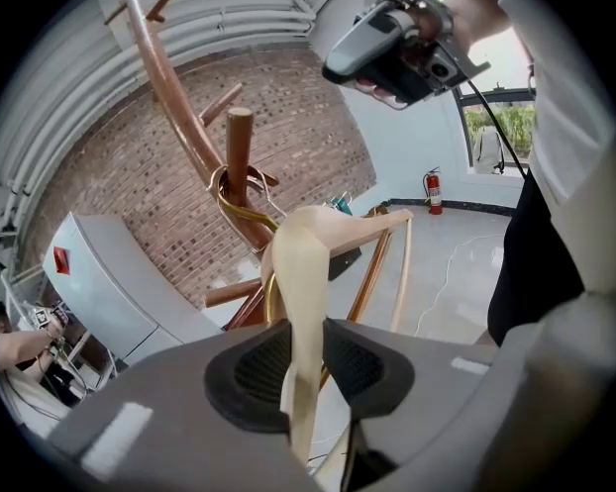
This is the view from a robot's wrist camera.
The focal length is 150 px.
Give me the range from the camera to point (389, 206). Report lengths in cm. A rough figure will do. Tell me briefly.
Estimated at 190 cm.
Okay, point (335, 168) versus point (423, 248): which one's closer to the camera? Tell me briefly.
Point (423, 248).
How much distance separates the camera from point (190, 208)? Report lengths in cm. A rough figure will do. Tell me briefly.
That's 100 cm.
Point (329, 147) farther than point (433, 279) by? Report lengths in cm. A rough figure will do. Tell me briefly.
Around 61 cm deeper.
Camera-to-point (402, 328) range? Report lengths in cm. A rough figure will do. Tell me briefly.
Point (402, 328) sits about 72 cm away.
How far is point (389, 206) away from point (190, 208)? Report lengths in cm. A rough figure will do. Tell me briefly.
About 229 cm, straight-line.
